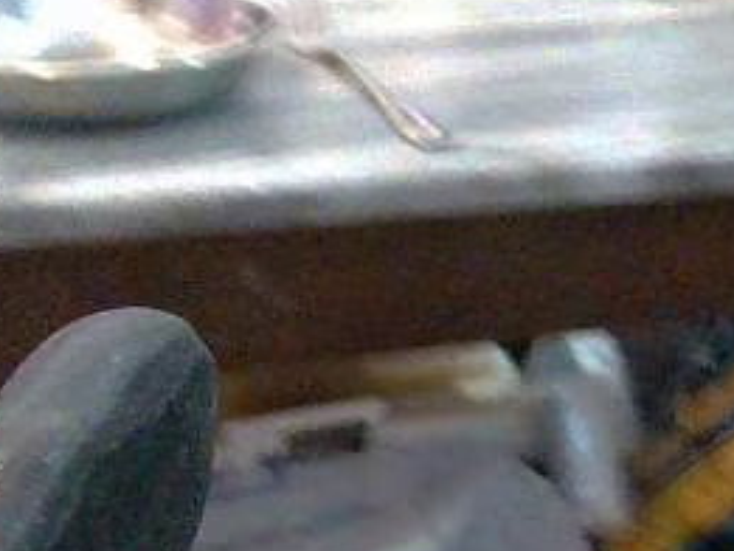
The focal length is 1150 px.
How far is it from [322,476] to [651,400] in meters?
0.312

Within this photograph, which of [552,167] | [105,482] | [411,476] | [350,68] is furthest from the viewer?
[411,476]

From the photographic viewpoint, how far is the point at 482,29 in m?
0.614

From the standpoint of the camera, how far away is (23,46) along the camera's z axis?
516mm

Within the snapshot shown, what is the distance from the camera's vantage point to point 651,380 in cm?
105.5

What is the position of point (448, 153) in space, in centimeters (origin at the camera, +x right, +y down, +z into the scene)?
(3.2, -4.6, 44.2)

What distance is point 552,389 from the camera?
1.047 m

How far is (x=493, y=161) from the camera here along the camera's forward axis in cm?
43.3

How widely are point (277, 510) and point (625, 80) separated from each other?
0.532m

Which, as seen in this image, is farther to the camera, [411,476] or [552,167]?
[411,476]

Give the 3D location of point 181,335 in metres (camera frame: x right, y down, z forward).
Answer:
(-0.015, 0.005, 0.098)

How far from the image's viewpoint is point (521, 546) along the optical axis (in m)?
0.912

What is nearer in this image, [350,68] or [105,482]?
[105,482]

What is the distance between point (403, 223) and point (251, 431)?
0.536 meters

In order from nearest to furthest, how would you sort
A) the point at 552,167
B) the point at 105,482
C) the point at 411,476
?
the point at 105,482
the point at 552,167
the point at 411,476

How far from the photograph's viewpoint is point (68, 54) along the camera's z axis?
52.2 cm

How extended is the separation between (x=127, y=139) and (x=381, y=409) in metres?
0.592

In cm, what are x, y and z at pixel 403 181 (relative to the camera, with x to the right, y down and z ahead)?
(1.4, -3.4, 41.9)

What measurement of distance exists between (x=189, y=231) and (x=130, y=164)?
4.0 cm

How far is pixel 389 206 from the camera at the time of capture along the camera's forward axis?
0.419 metres

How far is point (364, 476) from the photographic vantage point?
96.6 centimetres

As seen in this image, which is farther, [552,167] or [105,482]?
[552,167]

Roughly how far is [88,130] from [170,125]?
0.030 m
